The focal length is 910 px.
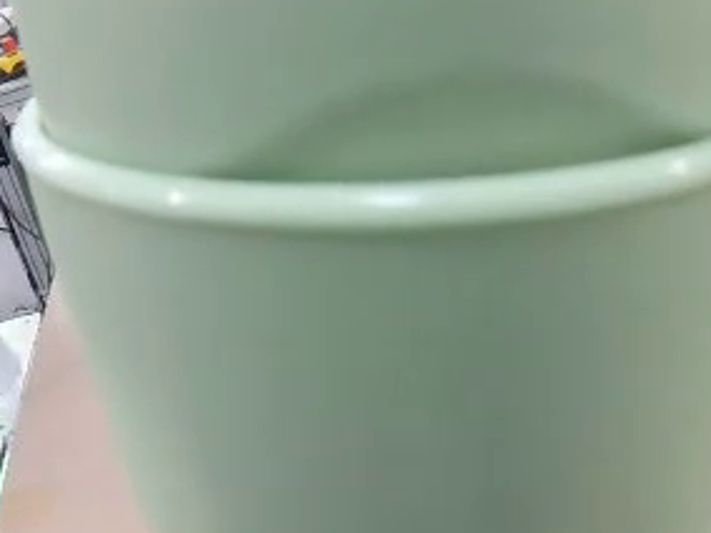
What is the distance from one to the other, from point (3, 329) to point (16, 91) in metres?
1.44

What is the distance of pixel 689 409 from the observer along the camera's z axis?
70 mm

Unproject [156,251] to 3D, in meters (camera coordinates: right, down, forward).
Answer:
(-0.014, -0.001, 0.064)

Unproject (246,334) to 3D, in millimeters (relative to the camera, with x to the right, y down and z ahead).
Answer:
(-8, 5, 64)

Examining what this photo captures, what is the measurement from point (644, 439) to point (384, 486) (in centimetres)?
2.2

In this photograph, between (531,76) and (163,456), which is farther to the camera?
(163,456)

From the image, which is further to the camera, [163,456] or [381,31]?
[163,456]

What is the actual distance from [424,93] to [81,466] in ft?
1.82

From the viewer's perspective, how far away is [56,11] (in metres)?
0.06

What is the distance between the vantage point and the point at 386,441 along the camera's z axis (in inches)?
2.60

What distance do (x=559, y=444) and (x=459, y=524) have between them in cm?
1.1

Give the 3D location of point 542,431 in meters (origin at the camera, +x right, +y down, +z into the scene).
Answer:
(0.014, 0.013, 0.066)

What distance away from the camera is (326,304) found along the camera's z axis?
6.1 cm

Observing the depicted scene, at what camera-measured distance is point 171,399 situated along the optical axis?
72 millimetres

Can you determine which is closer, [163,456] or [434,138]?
[434,138]

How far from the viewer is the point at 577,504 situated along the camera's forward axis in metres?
0.07

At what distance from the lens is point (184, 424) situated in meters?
0.07

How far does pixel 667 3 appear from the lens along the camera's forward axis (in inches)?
2.16

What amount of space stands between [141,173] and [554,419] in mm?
35

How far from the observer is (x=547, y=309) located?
0.06 m
